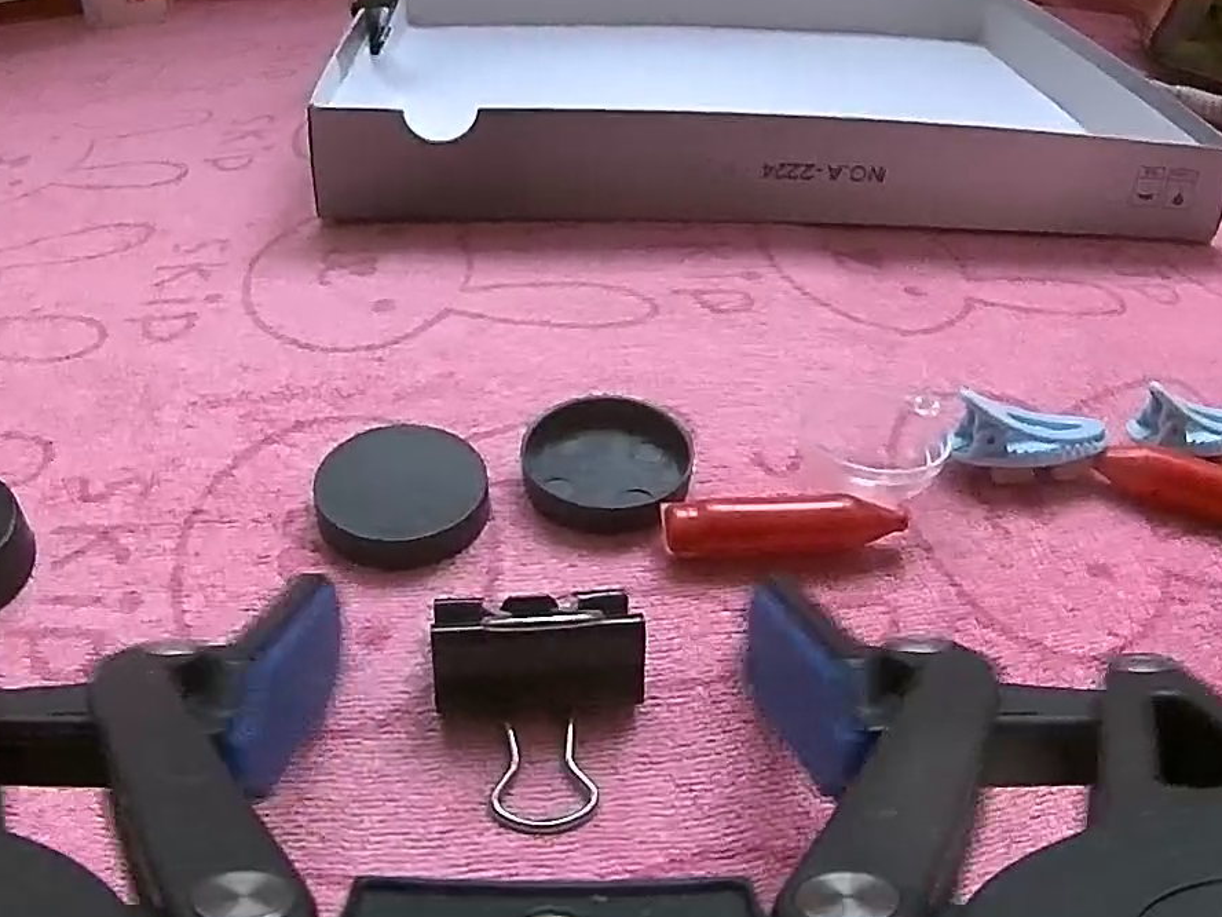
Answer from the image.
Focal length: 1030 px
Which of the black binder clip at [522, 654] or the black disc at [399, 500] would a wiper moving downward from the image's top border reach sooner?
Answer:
the black disc
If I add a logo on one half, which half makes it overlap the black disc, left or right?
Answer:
left
